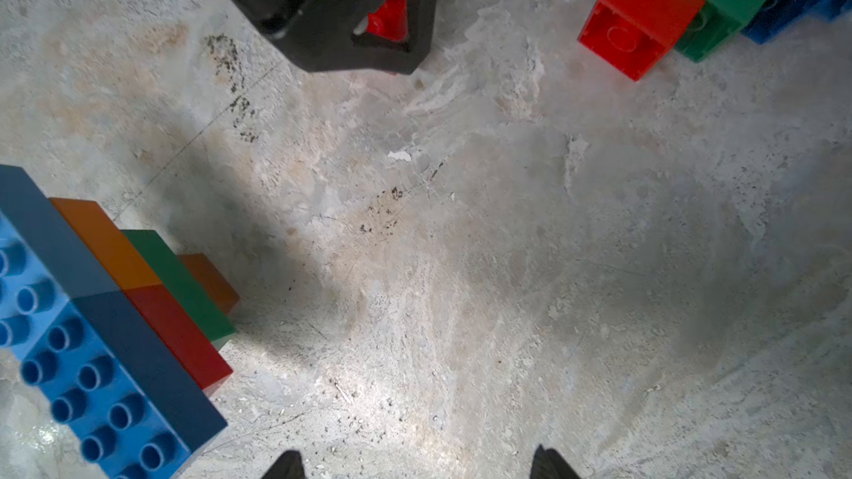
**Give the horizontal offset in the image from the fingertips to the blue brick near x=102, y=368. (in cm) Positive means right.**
-10.2

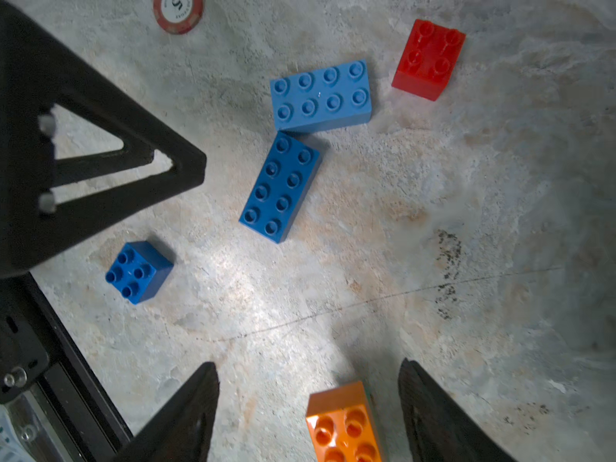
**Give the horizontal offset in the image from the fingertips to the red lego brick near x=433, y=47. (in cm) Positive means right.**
+7.9

